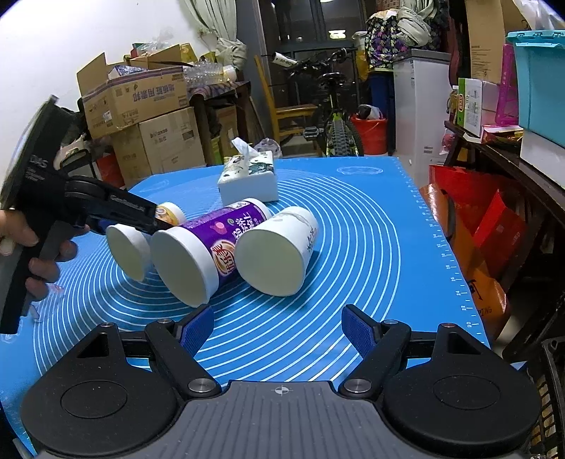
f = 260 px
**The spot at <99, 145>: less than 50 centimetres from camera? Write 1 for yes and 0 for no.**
0

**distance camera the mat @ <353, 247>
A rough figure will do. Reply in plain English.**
29 centimetres, roughly.

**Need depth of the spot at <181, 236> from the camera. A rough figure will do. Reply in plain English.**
20 centimetres or so.

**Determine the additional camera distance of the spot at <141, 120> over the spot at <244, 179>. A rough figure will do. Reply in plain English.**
52 centimetres behind.

